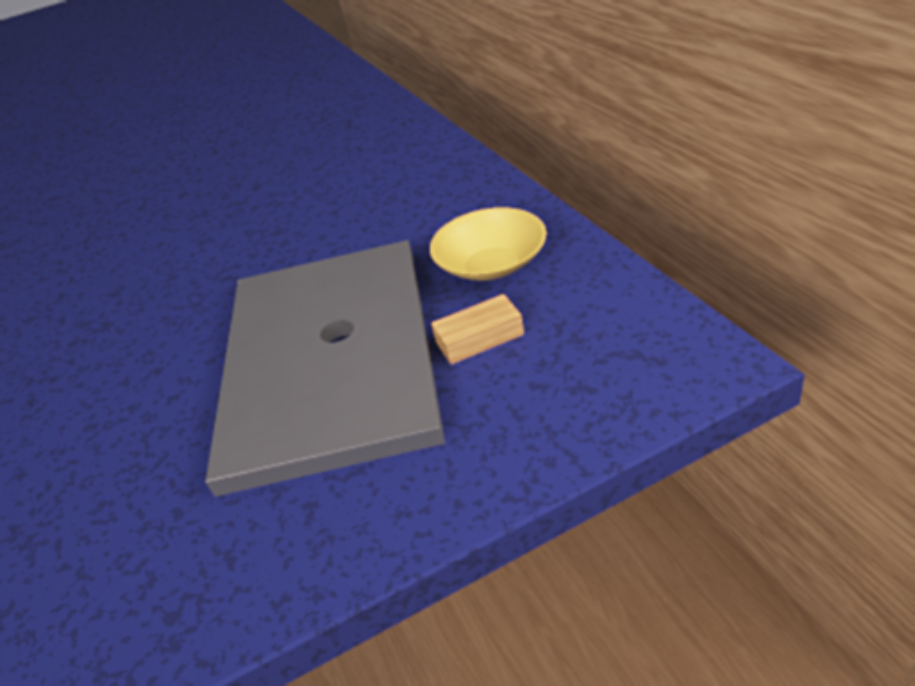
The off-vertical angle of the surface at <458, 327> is 89°.
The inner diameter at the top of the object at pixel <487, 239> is 3in.
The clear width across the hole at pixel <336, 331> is 1in.
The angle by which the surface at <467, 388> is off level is 0°.
